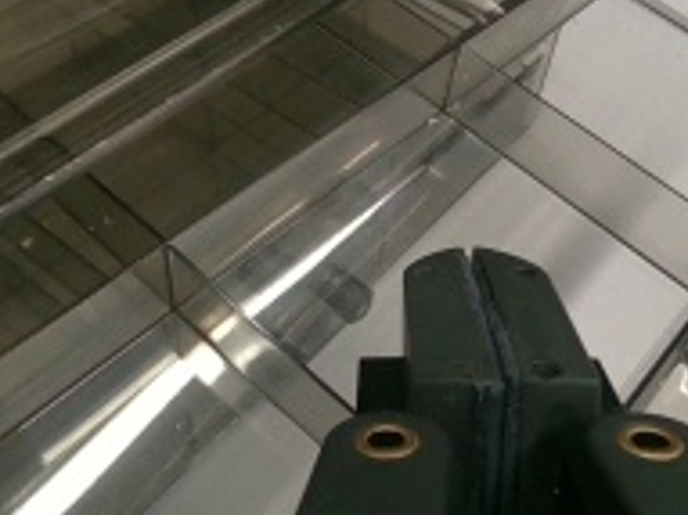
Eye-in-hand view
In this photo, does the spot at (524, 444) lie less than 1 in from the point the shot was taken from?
No.
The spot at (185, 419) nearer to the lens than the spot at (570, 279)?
Yes.
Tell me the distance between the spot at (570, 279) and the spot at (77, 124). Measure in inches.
6.4 in.
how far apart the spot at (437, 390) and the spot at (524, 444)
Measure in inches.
0.4 in.
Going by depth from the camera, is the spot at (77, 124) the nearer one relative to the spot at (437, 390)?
No.
